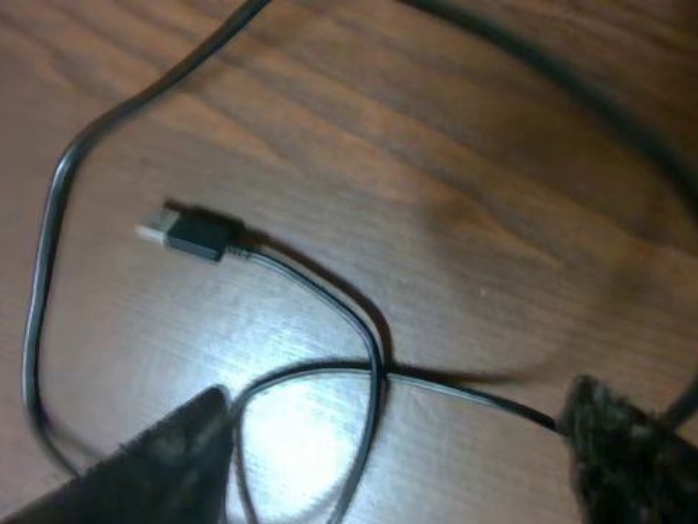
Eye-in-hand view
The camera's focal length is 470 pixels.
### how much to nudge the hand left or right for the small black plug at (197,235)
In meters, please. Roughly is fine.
left 0.07

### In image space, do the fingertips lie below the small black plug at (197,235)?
yes

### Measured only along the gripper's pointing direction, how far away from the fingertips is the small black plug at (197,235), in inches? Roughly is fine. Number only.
4

